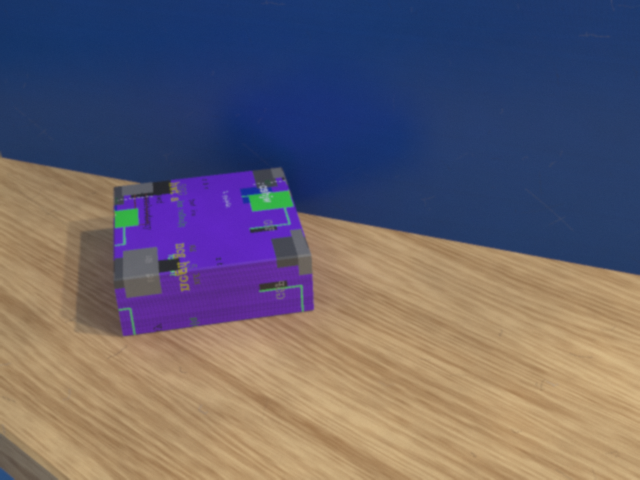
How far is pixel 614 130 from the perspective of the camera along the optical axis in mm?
422

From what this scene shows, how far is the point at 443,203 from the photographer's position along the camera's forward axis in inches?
18.79

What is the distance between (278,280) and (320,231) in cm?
8.1

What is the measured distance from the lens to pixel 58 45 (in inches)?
20.66

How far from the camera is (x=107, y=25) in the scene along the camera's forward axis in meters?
0.50

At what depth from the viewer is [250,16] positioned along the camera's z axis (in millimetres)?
467

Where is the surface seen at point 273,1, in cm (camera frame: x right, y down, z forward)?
(-2.3, -11.8, 45.7)

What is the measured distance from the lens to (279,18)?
0.46m

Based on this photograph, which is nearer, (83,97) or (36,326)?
(36,326)

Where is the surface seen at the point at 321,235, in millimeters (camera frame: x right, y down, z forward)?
(1, -2, 495)

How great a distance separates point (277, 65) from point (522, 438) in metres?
0.23

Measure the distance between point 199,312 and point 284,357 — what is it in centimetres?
4.7

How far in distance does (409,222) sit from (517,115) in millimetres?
87

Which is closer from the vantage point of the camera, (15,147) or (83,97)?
(83,97)

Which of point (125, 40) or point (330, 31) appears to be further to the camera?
point (125, 40)

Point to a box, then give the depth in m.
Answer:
(208, 251), 0.425 m

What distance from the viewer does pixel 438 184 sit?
473 millimetres

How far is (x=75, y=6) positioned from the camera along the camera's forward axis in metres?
0.51
